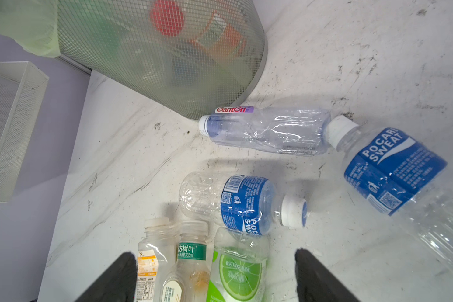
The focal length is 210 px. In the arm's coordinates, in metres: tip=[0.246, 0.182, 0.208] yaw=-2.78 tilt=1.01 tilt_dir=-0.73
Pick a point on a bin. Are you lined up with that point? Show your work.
Bin: pixel (160, 46)
Going straight down, the gripper lands at: (307, 242)
Gap right in the picture ≈ -0.074 m
Gap up in the picture ≈ 0.180 m
Picture right, in the arm's axes = (cos(yaw), sin(yaw)) = (cos(-2.78), sin(-2.78)) = (-0.935, -0.354)
Picture up, in the arm's axes = (-sin(yaw), cos(yaw)) = (0.354, -0.935)
Move = gap right × picture right + gap up × picture up = -0.074 × (-0.935, -0.354) + 0.180 × (0.354, -0.935) = (0.133, -0.142) m
Goal = tip + move = (0.246, 0.182) + (0.133, -0.142) = (0.379, 0.040) m
Length of the move = √(0.133² + (-0.142)²) = 0.195 m
Lined up (within 0.02 m)? 0.195 ≥ 0.02, so no
